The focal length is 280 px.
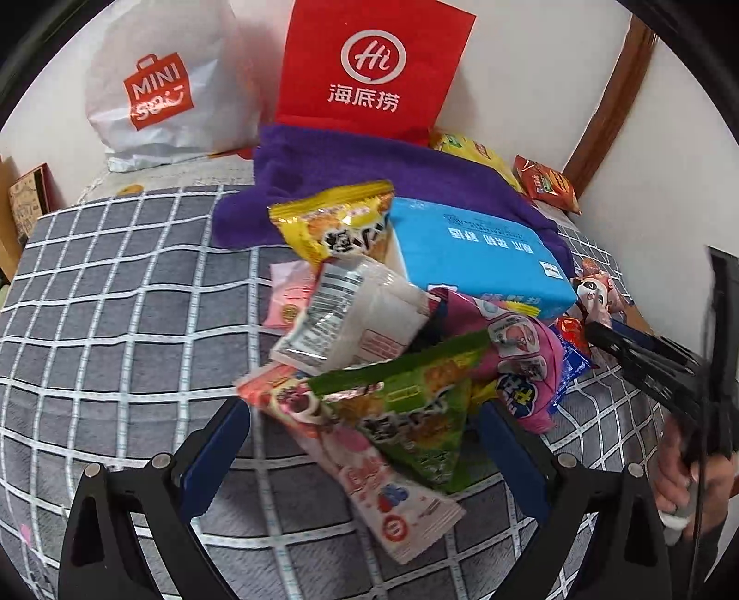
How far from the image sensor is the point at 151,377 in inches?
4.97

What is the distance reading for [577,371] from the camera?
170mm

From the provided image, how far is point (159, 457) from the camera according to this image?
6.1 cm

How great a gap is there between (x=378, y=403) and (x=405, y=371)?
16 millimetres

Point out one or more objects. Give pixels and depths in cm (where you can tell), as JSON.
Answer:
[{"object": "green packet", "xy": [416, 416], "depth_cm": 10.9}, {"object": "blue tissue pack", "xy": [471, 254], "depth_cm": 16.1}, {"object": "grey checked bed cover", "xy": [116, 323]}, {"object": "yellow packet", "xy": [342, 226], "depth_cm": 14.6}, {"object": "white packet", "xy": [356, 319], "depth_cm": 13.3}, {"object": "magenta packet", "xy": [517, 351], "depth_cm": 12.2}]

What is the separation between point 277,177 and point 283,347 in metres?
0.160

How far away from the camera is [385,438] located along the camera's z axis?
114 mm

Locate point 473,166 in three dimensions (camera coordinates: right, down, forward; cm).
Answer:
(16.8, -23.8, 36.8)

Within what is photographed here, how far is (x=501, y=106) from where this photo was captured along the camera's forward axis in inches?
15.64

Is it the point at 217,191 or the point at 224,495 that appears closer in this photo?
the point at 224,495

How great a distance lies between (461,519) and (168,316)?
0.685ft

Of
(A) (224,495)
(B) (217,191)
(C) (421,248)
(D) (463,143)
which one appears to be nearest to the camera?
(A) (224,495)

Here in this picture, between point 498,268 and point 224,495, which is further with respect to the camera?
point 498,268

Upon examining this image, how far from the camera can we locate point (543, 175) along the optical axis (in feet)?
1.510

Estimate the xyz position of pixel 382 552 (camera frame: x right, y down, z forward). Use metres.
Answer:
(0.008, 0.110, 0.102)

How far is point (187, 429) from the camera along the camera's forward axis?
4.58 inches

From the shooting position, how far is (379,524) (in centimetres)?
10.3

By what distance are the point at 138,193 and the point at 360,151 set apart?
0.904 ft
